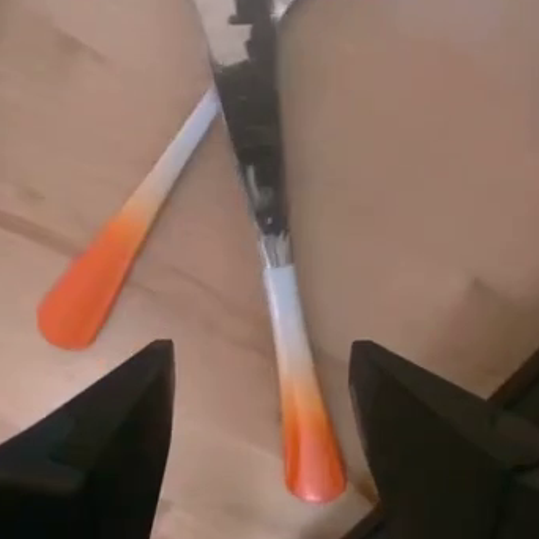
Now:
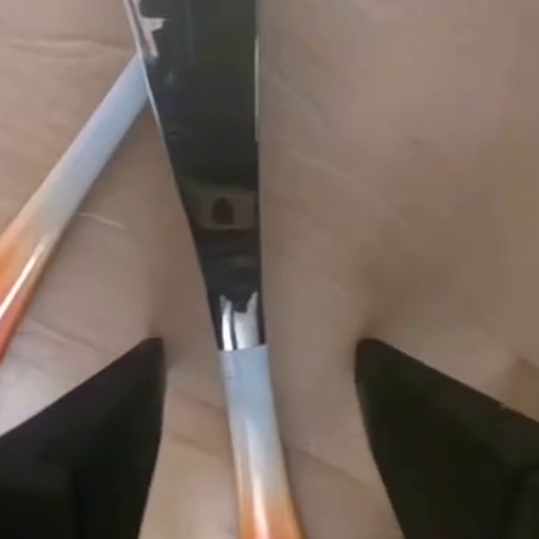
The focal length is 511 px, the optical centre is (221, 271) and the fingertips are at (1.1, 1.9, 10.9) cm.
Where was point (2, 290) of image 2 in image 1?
[126, 235]
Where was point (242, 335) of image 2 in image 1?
[276, 256]
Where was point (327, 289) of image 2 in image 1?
[338, 239]
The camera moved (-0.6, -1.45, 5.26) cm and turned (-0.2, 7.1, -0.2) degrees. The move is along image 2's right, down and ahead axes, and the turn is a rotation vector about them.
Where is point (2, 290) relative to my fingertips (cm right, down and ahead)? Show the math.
In image 1: (126, 235)
Lens distortion: small
Without the rotation = (126, 235) rotated by (0.2, -7.1, 0.2) degrees = (59, 232)
Shift in y = 232 - 290 = -58 px
Pixels from centre = 232 - 271 = -39 px
Depth = (focal length * move down - pixels from centre * move ahead) / shift = (511 * (-1.45) - (-39) * 5.26) / (-58) = (-740.95 - (-205.14)) / (-58) = -535.81 / (-58) = 9.2 cm
Right of the camera = (x - centre x) * depth / focal length = (2 - 221) * 9.2 / 511 = -3.9 cm
Down from the camera = (y - centre y) * depth / focal length = (290 - 271) * 9.2 / 511 = 0.3 cm
From the fingertips = (right, down, depth) - fingertips = (-3.9, 0.3, 9.2) - (1.1, 1.9, 10.9) = (-5.0, -1.6, -1.7) cm
Would the fingertips close on that exact spot? no
